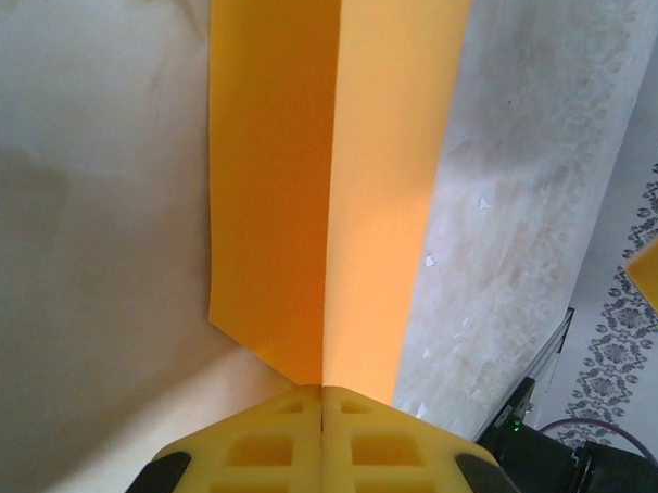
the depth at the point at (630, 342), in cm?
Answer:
About 61.7cm.
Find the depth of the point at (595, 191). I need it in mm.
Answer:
About 480mm.
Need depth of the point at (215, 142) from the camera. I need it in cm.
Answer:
About 7.9cm.
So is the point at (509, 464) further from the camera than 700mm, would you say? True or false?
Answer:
False.
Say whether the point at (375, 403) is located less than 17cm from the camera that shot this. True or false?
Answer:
True.
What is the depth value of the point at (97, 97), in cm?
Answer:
About 6.5cm.
